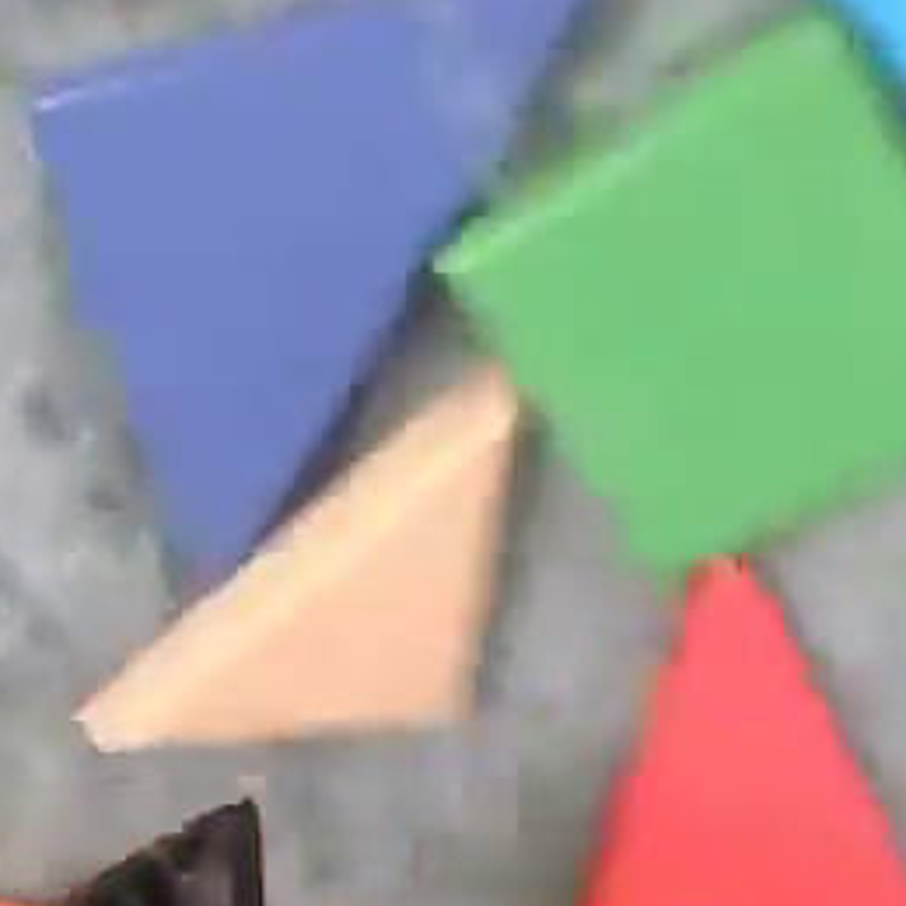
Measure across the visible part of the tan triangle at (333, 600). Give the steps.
True span ≈ 2.5 cm
Opposite edges: (274, 532), (440, 721)
Apparent span = √((440 - 274)² + (721 - 532)²) = 252 px
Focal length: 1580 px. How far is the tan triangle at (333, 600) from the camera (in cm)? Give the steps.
Distance from the camera = focal length × true span / apparent span = 1580 × 2.5 / 252 = 15.7 cm
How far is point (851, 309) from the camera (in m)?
0.13
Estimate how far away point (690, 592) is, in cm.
14.9
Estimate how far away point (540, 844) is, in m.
0.17
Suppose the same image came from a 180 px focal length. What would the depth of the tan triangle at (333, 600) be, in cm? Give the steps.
Distance from the camera = focal length × true span / apparent span = 180 × 2.5 / 252 = 1.8 cm
